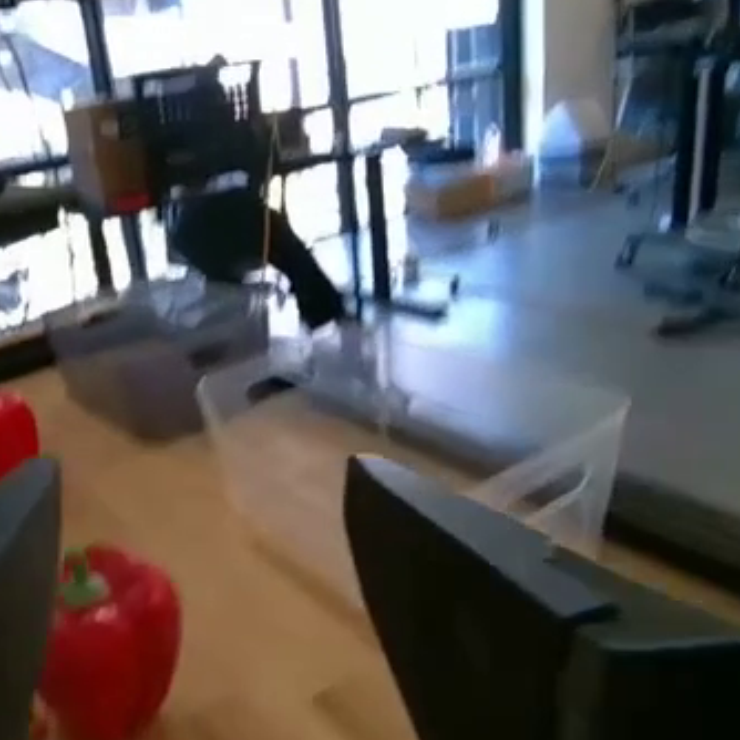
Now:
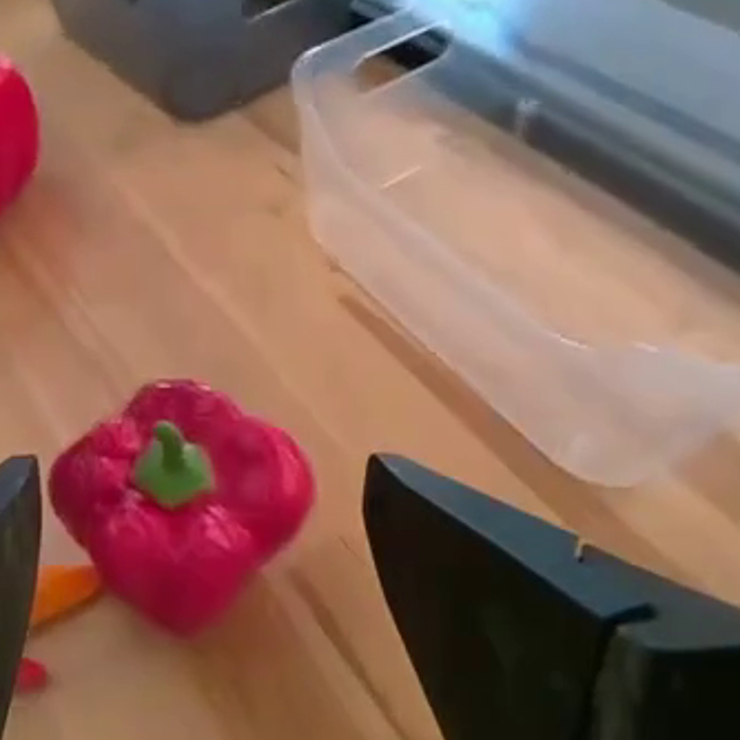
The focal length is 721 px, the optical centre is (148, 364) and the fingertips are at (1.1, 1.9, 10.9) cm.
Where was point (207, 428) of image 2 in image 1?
[105, 561]
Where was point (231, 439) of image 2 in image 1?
[121, 567]
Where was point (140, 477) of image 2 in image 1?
[61, 594]
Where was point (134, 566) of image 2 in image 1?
[57, 658]
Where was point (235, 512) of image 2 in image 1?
[119, 608]
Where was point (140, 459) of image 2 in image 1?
[62, 585]
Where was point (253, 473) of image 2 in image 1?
[133, 588]
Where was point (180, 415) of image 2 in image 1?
[89, 556]
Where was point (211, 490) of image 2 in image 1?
[105, 598]
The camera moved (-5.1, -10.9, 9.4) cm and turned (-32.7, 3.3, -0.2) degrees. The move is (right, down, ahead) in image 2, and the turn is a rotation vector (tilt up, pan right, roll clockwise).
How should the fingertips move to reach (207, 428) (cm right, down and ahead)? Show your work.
Match in image 1: (105, 561)
Lens distortion: small
Corrected for the turn = (105, 561) rotated by (32.7, -3.3, 0.2) degrees = (61, 137)
Parallax in y = 137 - 428 = -291 px
Pixels from centre = 137 - 364 = -227 px
Depth = (focal length * move down - pixels from centre * move ahead) / parallax = (721 * (-10.9) - (-227) * 9.4) / (-291) = (-7858.9 - (-2133.8)) / (-291) = -5725.1 / (-291) = 19.7 cm
Right of the camera = (x - centre x) * depth / focal length = (207 - 148) * 19.7 / 721 = 1.6 cm
Down from the camera = (y - centre y) * depth / focal length = (428 - 364) * 19.7 / 721 = 1.7 cm
Offset = (right, down, depth) - fingertips = (1.6, 1.7, 19.7) - (1.1, 1.9, 10.9) = (0.5, -0.2, 8.8) cm
Between the fingers? no
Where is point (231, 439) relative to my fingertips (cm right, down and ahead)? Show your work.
Match in image 1: (121, 567)
Lens distortion: small
Corrected for the turn = (121, 567) rotated by (32.7, -3.3, 0.2) degrees = (78, 144)
Parallax in y = 144 - 439 = -295 px
Pixels from centre = 144 - 364 = -220 px
Depth = (focal length * move down - pixels from centre * move ahead) / parallax = (721 * (-10.9) - (-220) * 9.4) / (-295) = (-7858.9 - (-2068)) / (-295) = -5790.9 / (-295) = 19.6 cm
Right of the camera = (x - centre x) * depth / focal length = (231 - 148) * 19.6 / 721 = 2.3 cm
Down from the camera = (y - centre y) * depth / focal length = (439 - 364) * 19.6 / 721 = 2.0 cm
Offset = (right, down, depth) - fingertips = (2.3, 2.0, 19.6) - (1.1, 1.9, 10.9) = (1.2, 0.1, 8.7) cm
Between the fingers? no
